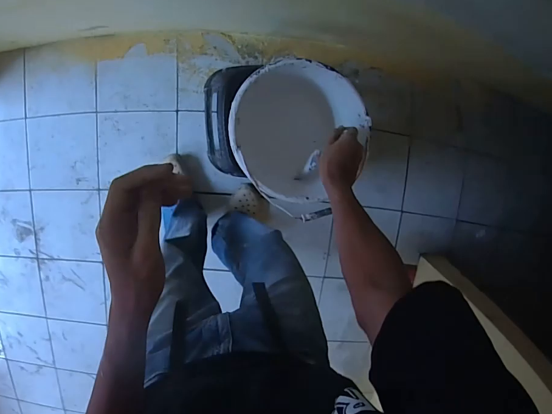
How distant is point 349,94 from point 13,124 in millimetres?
1290

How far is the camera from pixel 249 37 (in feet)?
4.228

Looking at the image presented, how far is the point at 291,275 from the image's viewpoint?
2.553 ft

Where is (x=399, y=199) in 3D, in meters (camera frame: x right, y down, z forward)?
(0.525, -0.046, 1.510)

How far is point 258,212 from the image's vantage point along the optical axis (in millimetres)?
1396

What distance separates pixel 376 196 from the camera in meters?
1.524

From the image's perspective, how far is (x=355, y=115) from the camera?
76.2cm

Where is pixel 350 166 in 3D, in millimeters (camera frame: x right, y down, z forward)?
(139, -75, 671)

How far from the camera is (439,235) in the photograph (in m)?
1.573

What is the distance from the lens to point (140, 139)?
51.83 inches

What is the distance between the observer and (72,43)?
46.49 inches

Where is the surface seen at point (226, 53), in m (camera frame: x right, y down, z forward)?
(-0.143, -0.557, 1.272)

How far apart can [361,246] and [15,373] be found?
6.461 feet

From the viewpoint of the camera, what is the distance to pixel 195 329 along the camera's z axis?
0.609 meters
